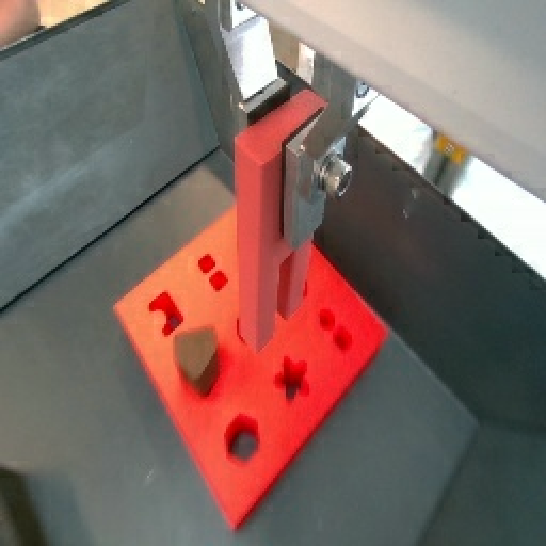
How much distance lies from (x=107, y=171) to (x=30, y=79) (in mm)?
126

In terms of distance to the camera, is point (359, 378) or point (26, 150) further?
point (26, 150)

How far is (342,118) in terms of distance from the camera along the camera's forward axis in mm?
107

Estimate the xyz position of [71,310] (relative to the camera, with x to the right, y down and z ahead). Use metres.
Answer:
(-0.262, 0.038, 0.444)

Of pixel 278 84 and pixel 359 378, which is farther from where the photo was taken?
pixel 359 378

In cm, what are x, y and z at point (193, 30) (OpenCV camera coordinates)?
(-12.0, -29.5, 53.6)

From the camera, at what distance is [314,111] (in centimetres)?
12.1

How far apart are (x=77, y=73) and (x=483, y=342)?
58.8 centimetres

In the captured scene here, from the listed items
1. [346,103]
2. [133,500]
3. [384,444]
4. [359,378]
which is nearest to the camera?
[346,103]

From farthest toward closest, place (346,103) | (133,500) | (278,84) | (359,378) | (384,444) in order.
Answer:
(359,378)
(384,444)
(133,500)
(278,84)
(346,103)

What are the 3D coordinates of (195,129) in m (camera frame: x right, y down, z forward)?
(-0.120, -0.182, 0.558)

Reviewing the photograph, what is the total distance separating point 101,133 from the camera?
1.602ft

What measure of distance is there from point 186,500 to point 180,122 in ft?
1.374

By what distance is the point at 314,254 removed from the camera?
431mm

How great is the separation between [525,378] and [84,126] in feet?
1.973

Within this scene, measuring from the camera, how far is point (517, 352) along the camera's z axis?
1.124 feet

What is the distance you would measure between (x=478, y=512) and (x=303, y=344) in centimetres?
21.3

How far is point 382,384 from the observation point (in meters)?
0.413

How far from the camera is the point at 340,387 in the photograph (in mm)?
359

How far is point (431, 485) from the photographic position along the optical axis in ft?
1.200

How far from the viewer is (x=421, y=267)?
0.391 m

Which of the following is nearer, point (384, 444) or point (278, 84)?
point (278, 84)

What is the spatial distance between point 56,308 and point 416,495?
0.479 meters
